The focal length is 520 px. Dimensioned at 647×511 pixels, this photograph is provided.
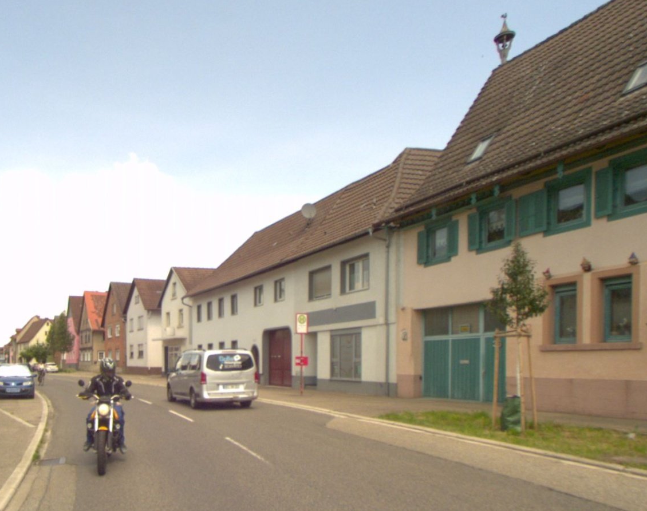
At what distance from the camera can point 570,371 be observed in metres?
13.8

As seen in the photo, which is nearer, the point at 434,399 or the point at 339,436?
the point at 339,436

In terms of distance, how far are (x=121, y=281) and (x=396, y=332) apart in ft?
152

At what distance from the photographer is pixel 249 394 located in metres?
14.1

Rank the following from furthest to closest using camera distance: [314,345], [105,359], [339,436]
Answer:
1. [105,359]
2. [314,345]
3. [339,436]

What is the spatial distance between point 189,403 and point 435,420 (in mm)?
7310

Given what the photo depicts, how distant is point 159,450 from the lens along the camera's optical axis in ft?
29.2

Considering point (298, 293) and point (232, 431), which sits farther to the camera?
point (298, 293)

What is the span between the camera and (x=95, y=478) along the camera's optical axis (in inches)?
262

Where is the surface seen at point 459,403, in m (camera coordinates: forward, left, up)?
(16.93, -3.95, -4.52)

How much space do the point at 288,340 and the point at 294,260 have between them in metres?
4.49

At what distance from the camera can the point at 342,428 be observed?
11.9 metres

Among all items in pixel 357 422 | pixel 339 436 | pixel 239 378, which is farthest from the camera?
pixel 239 378

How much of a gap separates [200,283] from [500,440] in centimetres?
3195

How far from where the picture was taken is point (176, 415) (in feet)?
47.1

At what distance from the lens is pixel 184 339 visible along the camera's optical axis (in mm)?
38347

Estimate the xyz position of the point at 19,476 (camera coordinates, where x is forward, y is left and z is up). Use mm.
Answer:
(6458, 4424, -3170)

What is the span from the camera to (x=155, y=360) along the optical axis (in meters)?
45.7

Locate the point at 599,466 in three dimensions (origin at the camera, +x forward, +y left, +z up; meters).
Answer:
(8.01, -3.66, -2.96)

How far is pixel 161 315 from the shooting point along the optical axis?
46850 mm

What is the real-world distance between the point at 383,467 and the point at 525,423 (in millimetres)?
5777

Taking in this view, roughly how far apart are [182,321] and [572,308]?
28896 mm

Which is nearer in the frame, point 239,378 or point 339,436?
point 339,436
